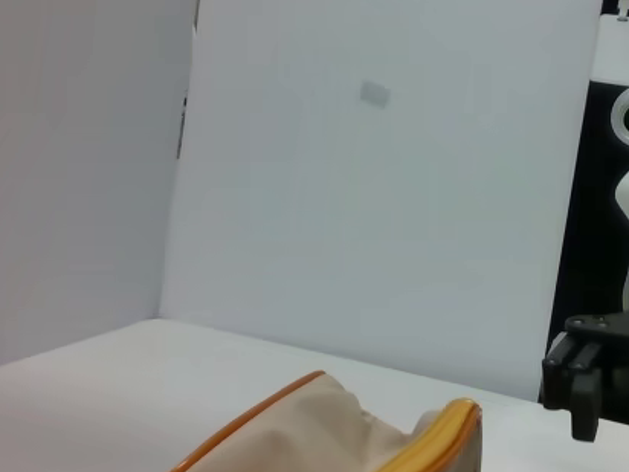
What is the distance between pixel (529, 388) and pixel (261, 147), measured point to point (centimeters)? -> Roughly 35.3 cm.
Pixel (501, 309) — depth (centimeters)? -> Roughly 89.3 cm.
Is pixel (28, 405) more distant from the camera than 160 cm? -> No.
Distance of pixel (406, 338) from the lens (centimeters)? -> Roughly 92.0 cm.
